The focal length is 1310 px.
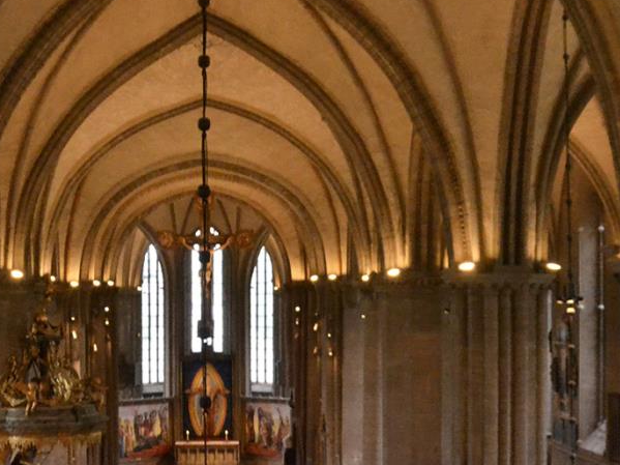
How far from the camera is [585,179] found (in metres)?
32.6

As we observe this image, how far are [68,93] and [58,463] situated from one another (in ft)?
51.1

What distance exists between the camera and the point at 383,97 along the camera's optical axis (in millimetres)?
24643

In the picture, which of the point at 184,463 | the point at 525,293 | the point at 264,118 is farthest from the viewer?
the point at 184,463

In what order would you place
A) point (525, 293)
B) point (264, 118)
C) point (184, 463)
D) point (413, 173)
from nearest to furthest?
point (525, 293) → point (413, 173) → point (264, 118) → point (184, 463)

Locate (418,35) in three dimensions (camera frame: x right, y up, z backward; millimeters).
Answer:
(1601, 2918, -19539)

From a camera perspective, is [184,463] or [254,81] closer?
[254,81]

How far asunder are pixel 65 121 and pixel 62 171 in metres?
8.59

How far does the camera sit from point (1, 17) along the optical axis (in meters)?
18.7

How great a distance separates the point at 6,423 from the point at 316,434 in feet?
85.4

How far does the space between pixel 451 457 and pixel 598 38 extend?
933 centimetres

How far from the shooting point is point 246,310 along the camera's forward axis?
60587 mm

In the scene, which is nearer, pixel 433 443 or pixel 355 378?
pixel 433 443

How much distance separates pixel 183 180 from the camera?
4529 cm

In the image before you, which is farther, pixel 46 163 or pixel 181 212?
pixel 181 212

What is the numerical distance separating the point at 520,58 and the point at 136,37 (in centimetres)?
910

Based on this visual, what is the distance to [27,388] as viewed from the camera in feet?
66.1

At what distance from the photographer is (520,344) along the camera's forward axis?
2007 centimetres

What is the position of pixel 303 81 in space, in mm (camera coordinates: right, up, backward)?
(-135, 2970, -25743)

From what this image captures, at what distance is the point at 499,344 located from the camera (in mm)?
20036

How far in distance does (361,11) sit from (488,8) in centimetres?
239

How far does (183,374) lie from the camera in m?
59.8

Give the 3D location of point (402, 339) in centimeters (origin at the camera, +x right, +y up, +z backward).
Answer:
(194, -226, -2788)
